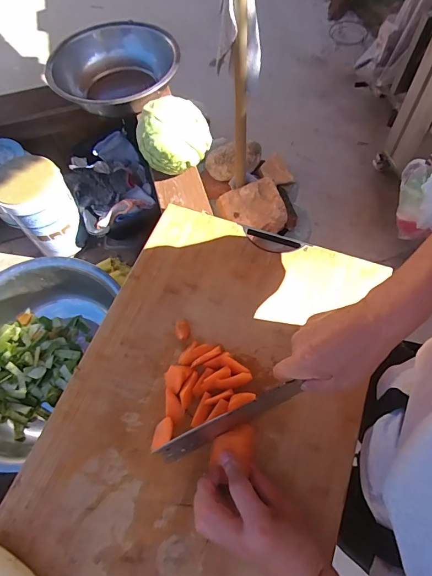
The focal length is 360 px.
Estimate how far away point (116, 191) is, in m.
0.749
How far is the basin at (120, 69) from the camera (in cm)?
70.5
